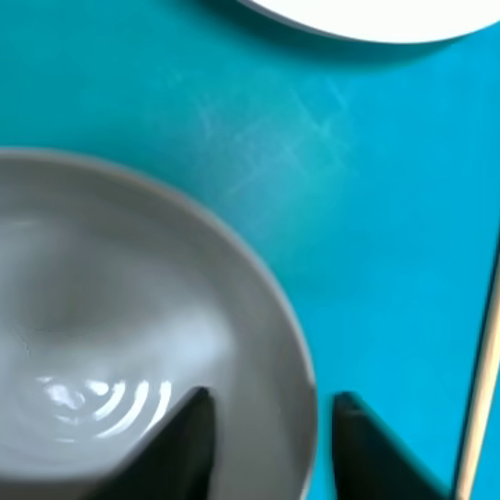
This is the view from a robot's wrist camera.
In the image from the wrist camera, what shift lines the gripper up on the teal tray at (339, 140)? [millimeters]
23 millimeters right, 38 millimeters up.
